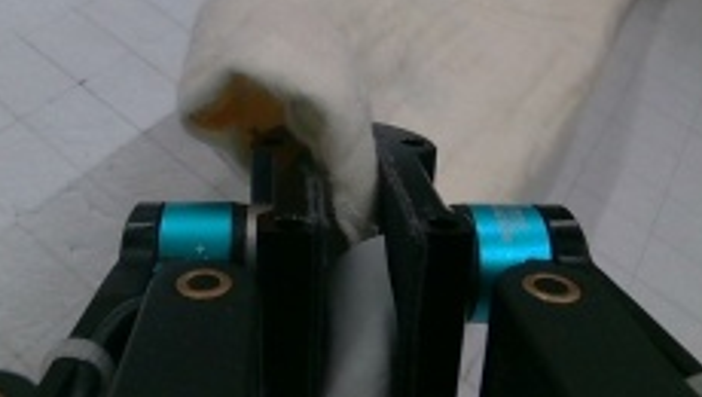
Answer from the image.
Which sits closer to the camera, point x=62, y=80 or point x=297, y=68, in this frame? point x=297, y=68
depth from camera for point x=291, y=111 11.3 centimetres
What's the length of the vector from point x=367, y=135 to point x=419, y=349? 4.3 centimetres
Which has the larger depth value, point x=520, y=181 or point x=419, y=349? point x=520, y=181
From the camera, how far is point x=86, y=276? 13.7 centimetres
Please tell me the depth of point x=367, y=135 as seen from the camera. 11.7 centimetres
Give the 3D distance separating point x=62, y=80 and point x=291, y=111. 8.6 centimetres
